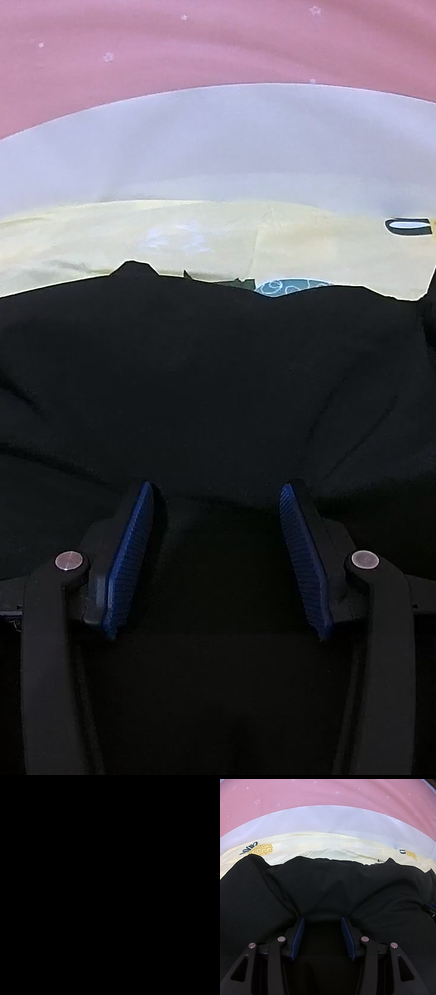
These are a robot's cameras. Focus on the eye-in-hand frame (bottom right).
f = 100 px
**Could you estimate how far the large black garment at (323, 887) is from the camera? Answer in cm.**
~12.1 cm

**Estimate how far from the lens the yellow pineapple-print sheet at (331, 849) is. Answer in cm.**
~27.5 cm

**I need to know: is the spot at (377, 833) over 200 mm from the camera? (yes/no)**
yes

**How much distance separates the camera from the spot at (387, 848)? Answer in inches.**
~15.1 in

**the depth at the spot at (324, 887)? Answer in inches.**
~4.8 in

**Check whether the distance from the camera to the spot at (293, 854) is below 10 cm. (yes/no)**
no

